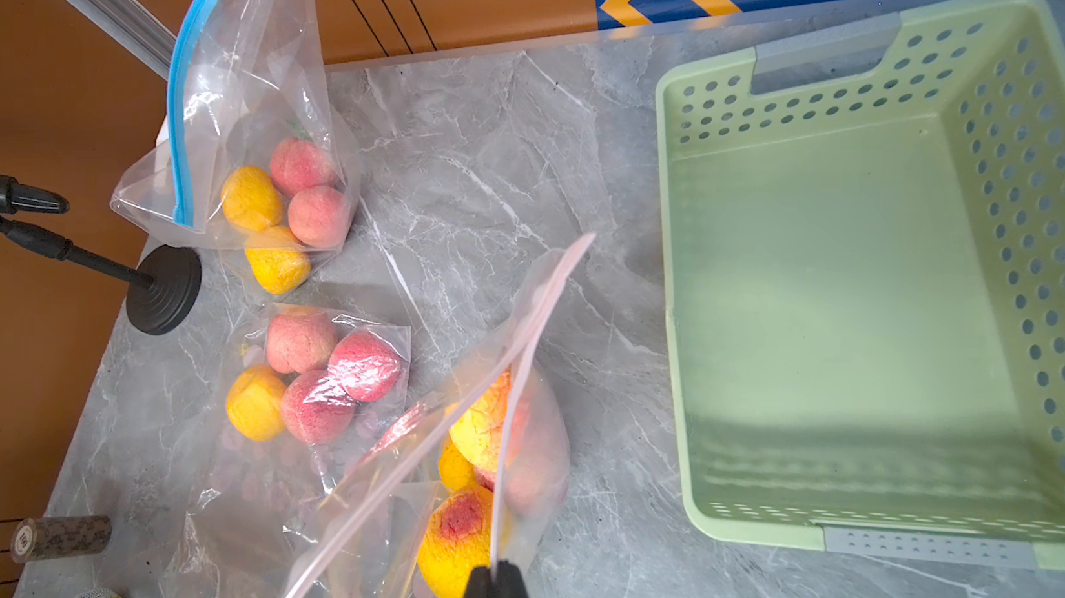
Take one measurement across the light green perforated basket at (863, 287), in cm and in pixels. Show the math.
True size: about 29.8 cm
Edge pixels: (885, 16), (912, 558)
Size in the image = sqrt((912 - 885)^2 + (558 - 16)^2) = 543 px
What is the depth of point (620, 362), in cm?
35.7
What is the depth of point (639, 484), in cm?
33.0
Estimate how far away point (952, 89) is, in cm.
30.4
